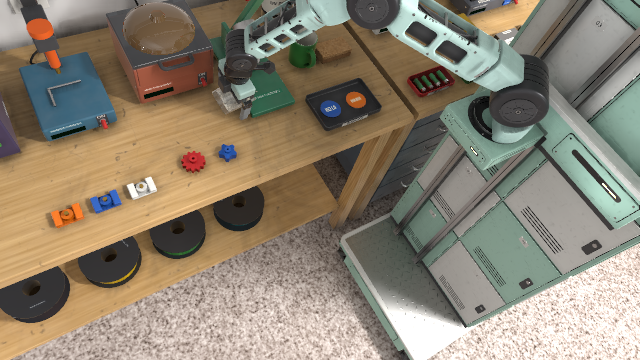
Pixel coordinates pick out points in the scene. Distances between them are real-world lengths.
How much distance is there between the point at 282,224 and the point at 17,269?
101.6 cm

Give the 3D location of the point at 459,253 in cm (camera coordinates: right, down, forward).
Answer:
(50.4, 26.6, 167.2)

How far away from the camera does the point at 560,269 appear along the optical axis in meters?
1.29

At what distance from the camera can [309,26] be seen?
0.96 m

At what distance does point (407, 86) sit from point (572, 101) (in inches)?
20.89

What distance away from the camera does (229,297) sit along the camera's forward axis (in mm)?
1890

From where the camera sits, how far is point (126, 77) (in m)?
1.29

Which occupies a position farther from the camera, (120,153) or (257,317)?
(257,317)

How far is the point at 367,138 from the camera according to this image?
136.0 cm

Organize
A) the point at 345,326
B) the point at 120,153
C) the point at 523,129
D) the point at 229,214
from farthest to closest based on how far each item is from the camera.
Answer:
1. the point at 345,326
2. the point at 229,214
3. the point at 120,153
4. the point at 523,129

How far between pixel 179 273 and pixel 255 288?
35.2 cm

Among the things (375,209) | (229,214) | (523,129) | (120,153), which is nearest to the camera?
(523,129)

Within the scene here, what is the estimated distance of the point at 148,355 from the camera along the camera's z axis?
1729 millimetres

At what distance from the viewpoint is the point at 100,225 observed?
1.07m

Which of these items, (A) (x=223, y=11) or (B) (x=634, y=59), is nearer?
(B) (x=634, y=59)

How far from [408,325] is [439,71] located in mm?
967

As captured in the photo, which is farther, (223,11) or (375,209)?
(375,209)

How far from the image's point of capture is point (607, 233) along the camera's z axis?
1124 millimetres

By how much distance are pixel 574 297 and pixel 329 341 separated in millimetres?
1203

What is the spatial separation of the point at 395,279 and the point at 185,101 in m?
1.10

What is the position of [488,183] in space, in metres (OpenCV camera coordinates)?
(0.499, 0.010, 1.369)

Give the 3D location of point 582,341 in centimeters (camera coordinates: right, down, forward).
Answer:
(117.6, 72.4, 207.4)

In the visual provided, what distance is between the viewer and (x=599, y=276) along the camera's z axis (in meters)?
2.26
